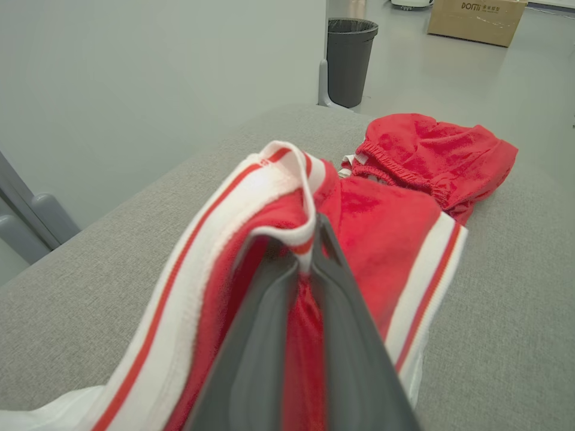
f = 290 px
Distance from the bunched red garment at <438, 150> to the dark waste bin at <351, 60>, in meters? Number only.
0.980
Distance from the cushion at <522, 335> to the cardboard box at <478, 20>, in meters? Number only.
2.646
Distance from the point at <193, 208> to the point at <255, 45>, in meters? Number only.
0.698
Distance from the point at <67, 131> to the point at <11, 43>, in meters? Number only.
0.165
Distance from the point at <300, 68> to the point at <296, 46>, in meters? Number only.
0.079
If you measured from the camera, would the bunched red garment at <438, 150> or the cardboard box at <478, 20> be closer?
bunched red garment
